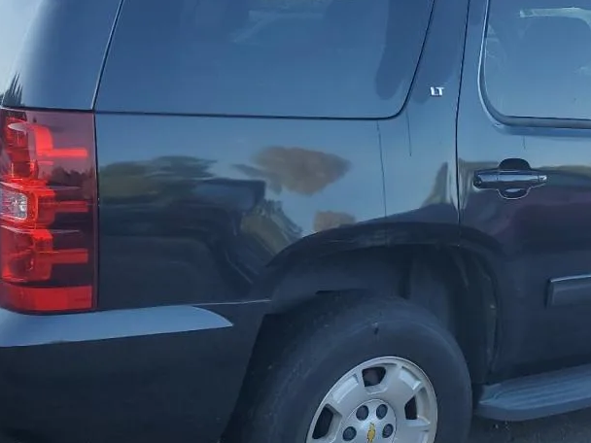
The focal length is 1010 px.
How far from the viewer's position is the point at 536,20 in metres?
3.48

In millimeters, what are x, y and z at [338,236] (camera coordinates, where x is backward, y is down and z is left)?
(-2935, 44, -127)

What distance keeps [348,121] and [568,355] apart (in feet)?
4.41

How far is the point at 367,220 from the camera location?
2.96 meters

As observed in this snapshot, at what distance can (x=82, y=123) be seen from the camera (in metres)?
2.57

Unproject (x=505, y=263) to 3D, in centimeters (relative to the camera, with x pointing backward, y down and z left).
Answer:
(-329, 14, -70)

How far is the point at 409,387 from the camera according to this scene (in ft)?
10.4

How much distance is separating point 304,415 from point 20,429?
2.54 feet

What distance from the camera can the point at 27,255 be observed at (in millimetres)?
2603

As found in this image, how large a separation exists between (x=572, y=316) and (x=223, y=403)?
1372 mm

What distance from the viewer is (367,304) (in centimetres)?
308

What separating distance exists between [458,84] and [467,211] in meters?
0.41

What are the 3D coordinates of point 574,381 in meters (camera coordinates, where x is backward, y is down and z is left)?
(-3.68, 0.60, -1.04)

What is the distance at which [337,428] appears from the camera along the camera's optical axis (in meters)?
3.06

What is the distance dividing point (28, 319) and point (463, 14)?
1.64 meters

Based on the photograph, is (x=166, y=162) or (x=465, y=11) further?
(x=465, y=11)

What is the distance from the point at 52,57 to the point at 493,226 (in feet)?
4.77

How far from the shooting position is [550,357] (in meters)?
3.58

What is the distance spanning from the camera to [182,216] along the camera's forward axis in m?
2.69

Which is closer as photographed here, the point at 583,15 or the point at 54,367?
the point at 54,367

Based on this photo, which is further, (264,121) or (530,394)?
(530,394)
